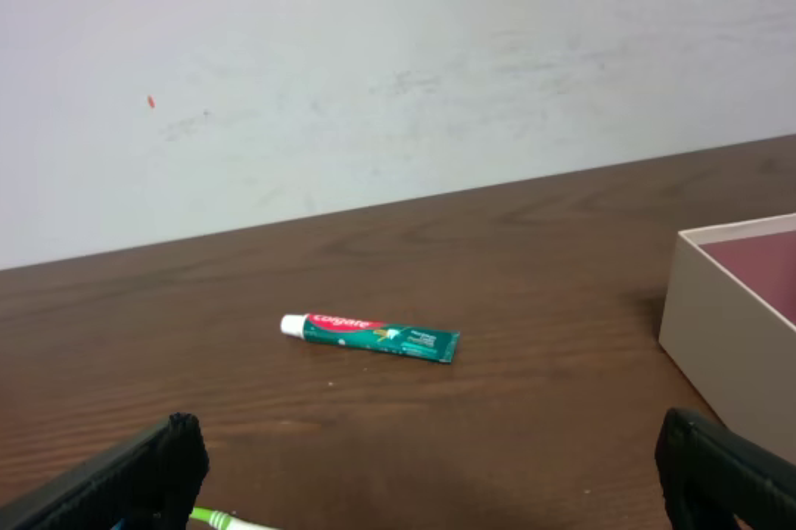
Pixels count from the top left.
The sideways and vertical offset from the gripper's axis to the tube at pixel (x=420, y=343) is 0.1 centimeters right and 14.0 centimeters down.
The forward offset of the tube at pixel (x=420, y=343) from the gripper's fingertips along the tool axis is 23.0 centimeters.
